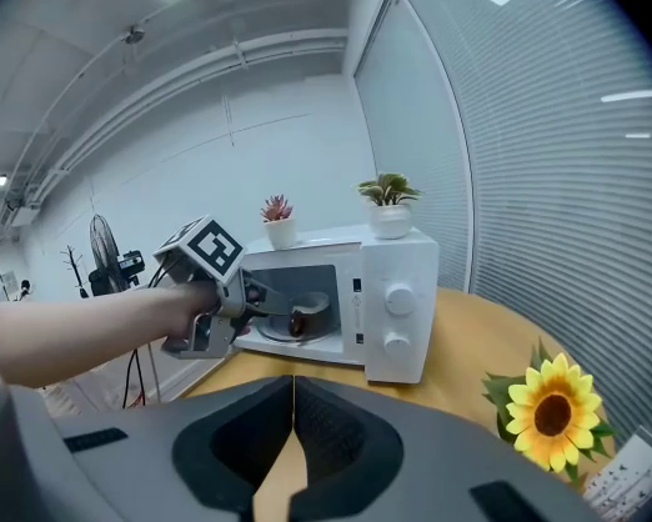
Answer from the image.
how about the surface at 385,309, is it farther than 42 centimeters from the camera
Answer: No
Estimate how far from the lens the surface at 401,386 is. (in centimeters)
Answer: 28.6 centimeters
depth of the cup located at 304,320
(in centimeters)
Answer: 37.1 centimeters
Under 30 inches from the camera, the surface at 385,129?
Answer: No
